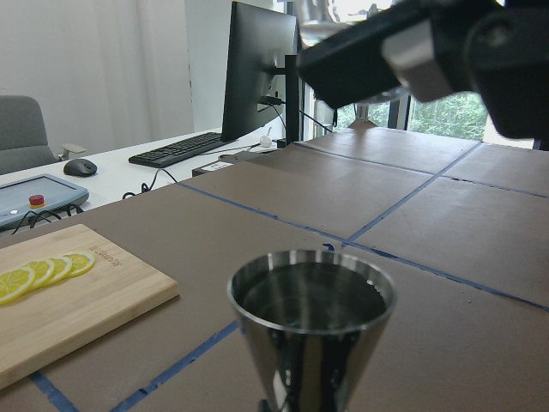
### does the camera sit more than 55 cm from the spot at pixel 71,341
no

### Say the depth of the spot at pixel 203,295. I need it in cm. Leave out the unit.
46.2

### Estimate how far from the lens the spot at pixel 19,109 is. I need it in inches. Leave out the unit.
73.7

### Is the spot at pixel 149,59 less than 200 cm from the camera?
no

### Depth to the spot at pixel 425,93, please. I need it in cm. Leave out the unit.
11.8

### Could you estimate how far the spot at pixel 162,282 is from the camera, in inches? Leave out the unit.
17.9

